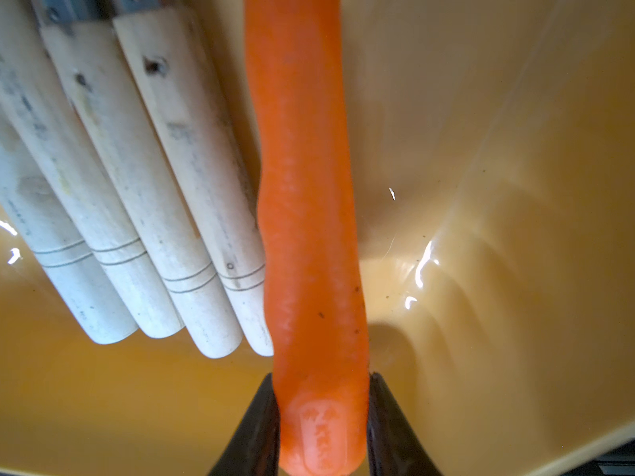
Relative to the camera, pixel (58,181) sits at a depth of 9.2 centimetres.
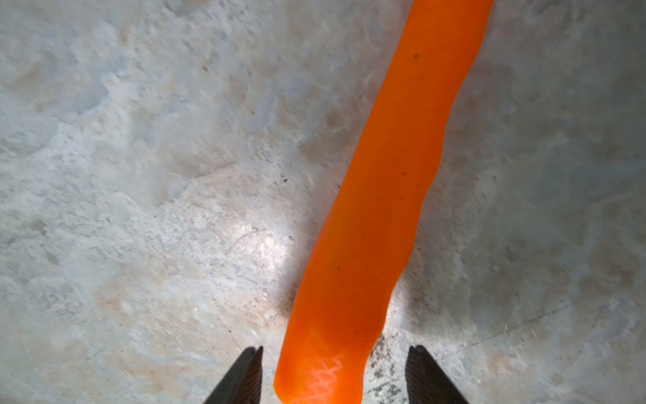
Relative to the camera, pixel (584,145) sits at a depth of 7.7 centimetres.
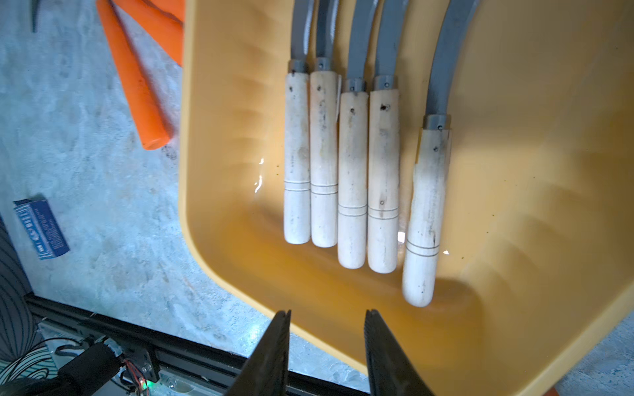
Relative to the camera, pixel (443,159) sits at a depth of 14.7 centimetres.
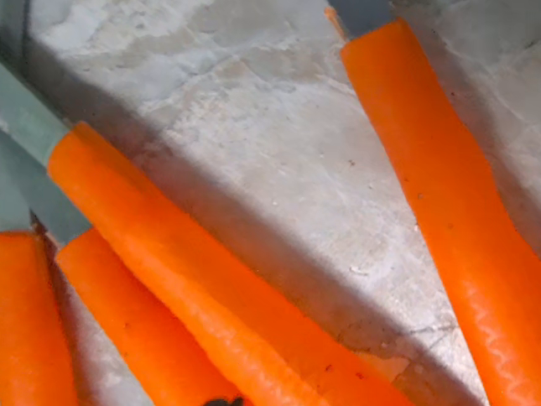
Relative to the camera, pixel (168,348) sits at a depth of 15.6 centimetres.
